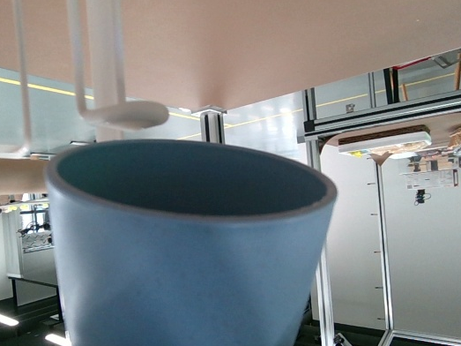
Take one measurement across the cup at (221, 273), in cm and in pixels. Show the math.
Physical span ≈ 6.7 cm
Opposite edges: (57, 273), (312, 273)
Apparent span = 312 - 57 = 255 px
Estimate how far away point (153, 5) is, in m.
0.318
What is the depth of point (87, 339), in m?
0.089
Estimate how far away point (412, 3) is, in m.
0.355
